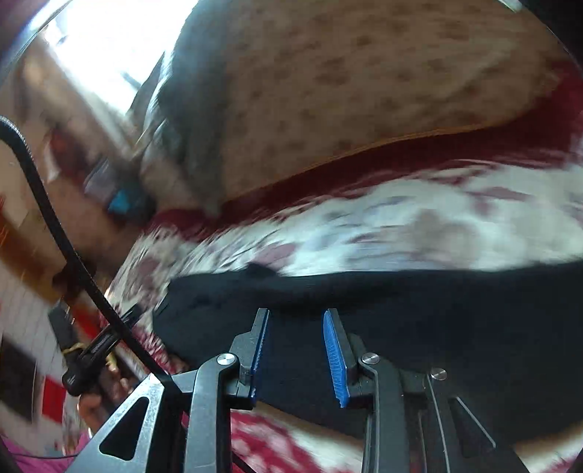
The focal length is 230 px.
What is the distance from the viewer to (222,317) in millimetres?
239

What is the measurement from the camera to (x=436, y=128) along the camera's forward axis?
28.1 cm

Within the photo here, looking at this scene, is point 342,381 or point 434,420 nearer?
point 434,420

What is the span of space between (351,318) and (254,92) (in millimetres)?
488

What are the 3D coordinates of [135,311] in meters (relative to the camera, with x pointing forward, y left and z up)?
(0.256, 0.224, -0.101)

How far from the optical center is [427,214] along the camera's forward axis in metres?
0.197

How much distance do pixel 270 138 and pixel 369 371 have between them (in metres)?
0.474

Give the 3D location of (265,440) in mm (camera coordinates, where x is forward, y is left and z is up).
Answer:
(139, 24, -179)

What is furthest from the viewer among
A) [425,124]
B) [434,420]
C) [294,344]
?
[425,124]

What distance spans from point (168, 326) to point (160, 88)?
2.034 feet

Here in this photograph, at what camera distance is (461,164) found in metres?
0.226

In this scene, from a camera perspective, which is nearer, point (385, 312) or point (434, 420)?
point (434, 420)

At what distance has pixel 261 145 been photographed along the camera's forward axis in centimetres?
47.5

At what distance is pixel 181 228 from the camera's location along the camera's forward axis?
2.225 ft

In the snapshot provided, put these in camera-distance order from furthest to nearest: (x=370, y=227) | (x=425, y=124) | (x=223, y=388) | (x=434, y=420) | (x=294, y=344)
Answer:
(x=425, y=124) > (x=370, y=227) > (x=294, y=344) > (x=223, y=388) > (x=434, y=420)

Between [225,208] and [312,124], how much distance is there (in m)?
0.323

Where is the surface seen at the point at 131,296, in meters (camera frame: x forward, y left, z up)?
(0.537, 0.476, -0.167)

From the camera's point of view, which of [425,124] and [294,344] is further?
[425,124]

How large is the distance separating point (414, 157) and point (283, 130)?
26.1cm

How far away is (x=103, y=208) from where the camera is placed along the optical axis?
2.806 ft

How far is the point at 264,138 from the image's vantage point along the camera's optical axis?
46.5 cm

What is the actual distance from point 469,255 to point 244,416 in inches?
9.88

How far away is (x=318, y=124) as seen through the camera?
1.275ft
